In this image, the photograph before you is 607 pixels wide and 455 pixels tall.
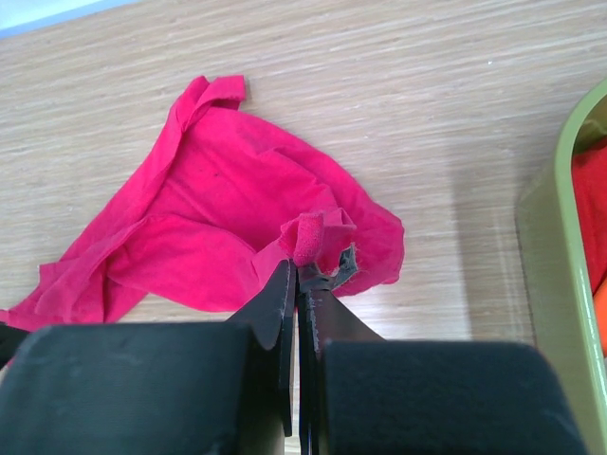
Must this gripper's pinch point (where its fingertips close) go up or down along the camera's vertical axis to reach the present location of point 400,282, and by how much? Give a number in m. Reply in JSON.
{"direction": "down", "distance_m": 0.043}

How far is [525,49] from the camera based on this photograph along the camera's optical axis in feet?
1.34

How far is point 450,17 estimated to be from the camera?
1.437 feet

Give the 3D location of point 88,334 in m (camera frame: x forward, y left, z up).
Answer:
(0.034, 0.020, -0.010)

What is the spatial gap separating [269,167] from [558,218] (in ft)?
0.93

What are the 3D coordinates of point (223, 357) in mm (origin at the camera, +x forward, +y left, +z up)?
(34, 7, -12)

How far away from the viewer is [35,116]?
0.58m

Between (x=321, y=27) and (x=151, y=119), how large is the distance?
0.876 feet

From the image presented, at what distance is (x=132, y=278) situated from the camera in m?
0.47

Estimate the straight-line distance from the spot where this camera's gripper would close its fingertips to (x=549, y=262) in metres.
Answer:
0.22

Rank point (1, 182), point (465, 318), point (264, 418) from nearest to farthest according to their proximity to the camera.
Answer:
point (264, 418)
point (465, 318)
point (1, 182)

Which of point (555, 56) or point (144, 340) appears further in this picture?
point (555, 56)

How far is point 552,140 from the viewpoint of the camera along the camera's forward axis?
38.8 cm

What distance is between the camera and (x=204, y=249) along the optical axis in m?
0.45

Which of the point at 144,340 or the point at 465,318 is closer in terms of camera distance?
the point at 144,340

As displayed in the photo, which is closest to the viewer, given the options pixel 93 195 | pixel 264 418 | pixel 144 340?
pixel 144 340

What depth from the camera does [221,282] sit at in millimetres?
442

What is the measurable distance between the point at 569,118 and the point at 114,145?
539 millimetres

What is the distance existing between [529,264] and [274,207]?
27.3 centimetres

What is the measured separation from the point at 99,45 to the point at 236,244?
1.344ft

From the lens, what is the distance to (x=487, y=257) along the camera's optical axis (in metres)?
0.39

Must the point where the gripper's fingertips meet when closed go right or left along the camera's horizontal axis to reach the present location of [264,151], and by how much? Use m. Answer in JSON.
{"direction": "left", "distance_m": 0.044}

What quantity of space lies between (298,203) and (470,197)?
0.19m

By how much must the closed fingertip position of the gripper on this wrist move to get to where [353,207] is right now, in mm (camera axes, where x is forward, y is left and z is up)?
(260, -56, 40)

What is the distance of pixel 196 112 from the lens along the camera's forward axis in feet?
1.49

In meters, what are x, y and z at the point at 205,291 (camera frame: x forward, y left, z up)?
(0.443, 0.119, -0.077)
